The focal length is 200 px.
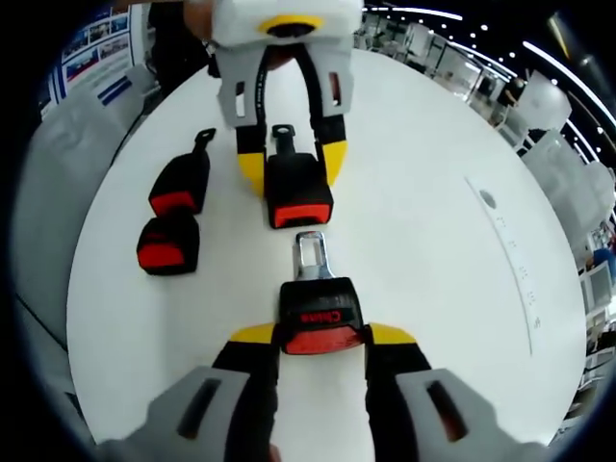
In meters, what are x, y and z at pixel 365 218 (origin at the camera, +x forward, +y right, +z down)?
(0.182, 0.046, -0.015)

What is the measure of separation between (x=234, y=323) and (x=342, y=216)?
4.95 inches

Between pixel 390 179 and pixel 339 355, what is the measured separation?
0.187 m

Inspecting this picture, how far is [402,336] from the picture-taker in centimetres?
8.3

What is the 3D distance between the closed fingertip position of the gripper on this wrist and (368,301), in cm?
4.2

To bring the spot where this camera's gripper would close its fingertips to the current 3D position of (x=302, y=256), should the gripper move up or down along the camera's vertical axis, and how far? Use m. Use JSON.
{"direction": "up", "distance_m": 0.046}

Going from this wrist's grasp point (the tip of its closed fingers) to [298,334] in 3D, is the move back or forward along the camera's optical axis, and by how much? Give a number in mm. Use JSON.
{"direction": "back", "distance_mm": 22}

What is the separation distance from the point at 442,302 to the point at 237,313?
168 mm

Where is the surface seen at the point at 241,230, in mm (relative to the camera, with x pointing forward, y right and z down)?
(163, -61, -4)

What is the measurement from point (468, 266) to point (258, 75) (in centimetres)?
25.4

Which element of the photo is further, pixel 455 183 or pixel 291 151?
pixel 455 183

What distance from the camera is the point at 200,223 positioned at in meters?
0.161

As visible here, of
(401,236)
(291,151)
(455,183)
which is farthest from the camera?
(455,183)

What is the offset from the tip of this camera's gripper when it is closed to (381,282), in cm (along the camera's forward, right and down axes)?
(2.7, 4.9, -2.5)

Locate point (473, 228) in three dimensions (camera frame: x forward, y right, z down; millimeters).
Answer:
(197, 197, -9)

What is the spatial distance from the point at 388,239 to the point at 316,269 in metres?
0.075

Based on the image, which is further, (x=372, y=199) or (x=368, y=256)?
(x=372, y=199)

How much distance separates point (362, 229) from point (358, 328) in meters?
0.092

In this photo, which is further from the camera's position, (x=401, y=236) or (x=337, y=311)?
(x=401, y=236)

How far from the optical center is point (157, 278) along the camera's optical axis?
13.1 cm

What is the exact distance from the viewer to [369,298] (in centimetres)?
14.5

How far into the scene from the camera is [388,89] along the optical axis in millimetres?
424

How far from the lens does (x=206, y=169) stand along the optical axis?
17.0 centimetres

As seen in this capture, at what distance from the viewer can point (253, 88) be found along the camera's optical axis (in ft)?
0.348

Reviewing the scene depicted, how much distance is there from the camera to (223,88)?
0.329 ft

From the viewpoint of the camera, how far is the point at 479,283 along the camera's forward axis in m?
0.160

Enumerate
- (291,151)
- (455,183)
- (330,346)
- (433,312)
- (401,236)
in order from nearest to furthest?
1. (330,346)
2. (433,312)
3. (401,236)
4. (291,151)
5. (455,183)
